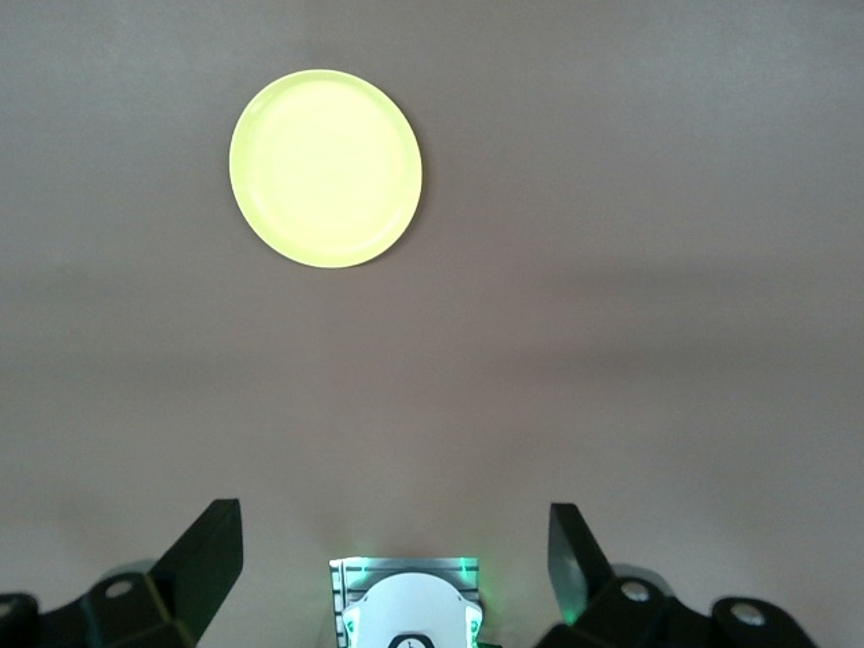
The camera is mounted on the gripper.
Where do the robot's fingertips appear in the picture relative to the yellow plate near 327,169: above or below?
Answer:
The robot's fingertips appear below the yellow plate near 327,169 in the picture.
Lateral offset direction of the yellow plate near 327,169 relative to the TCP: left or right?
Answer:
Looks like left.
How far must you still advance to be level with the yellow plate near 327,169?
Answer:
372 mm from the fingertips.
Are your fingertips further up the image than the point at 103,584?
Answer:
Yes.
